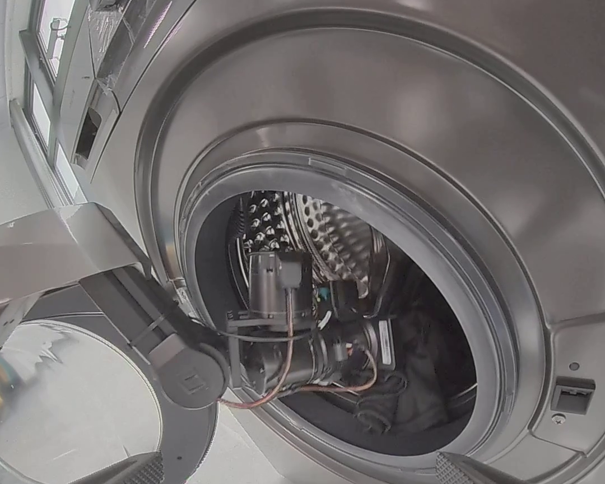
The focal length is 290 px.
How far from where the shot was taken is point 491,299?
12.3 cm

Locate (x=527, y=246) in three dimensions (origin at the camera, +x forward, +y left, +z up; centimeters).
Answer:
(10.5, -9.3, 0.2)

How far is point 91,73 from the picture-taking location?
21.6 centimetres

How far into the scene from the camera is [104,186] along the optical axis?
33.1 cm

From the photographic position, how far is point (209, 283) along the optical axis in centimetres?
31.7

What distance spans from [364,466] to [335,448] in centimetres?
4.2

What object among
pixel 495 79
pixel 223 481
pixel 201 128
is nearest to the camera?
pixel 495 79

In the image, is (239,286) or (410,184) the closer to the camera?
(410,184)

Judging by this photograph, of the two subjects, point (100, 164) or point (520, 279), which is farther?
point (100, 164)

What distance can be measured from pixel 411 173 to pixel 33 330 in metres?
0.41

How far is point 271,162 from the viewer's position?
16.8 cm

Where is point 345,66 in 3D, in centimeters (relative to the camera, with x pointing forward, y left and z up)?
(11.7, -1.8, 7.5)

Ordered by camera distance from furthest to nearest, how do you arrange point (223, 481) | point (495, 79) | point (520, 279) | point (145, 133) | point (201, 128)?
point (223, 481)
point (145, 133)
point (201, 128)
point (520, 279)
point (495, 79)

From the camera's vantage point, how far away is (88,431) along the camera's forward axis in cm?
28.8

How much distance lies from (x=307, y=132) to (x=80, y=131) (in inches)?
11.81

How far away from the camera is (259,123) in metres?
0.16

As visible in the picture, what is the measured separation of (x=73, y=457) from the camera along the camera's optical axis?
280 millimetres

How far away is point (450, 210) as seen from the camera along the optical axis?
122 millimetres

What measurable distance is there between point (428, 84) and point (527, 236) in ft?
0.23

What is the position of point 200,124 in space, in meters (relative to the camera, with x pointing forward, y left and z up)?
(0.186, 0.066, 0.080)

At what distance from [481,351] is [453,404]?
6.08 inches

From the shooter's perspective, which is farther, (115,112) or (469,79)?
(115,112)

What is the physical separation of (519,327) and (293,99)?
0.509 feet
